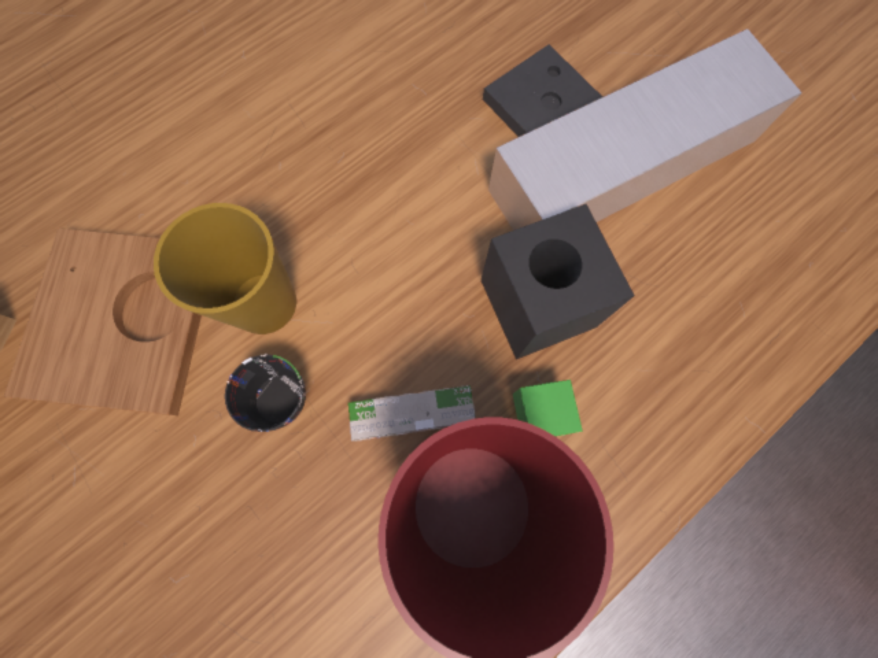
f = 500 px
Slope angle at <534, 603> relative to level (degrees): 88
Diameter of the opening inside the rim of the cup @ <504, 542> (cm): 9.2
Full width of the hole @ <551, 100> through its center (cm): 1.7
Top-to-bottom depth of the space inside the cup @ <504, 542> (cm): 14.2
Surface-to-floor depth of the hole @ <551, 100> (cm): 0.5
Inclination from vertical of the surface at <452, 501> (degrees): 90
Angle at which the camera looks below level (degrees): 75
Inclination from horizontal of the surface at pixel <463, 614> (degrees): 88
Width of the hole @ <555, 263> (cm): 3.3
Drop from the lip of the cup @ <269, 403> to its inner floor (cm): 3.6
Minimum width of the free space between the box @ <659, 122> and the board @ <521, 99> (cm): 0.4
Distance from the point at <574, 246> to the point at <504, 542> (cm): 20.2
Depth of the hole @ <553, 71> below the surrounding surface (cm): 0.6
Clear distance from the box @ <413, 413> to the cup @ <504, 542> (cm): 1.3
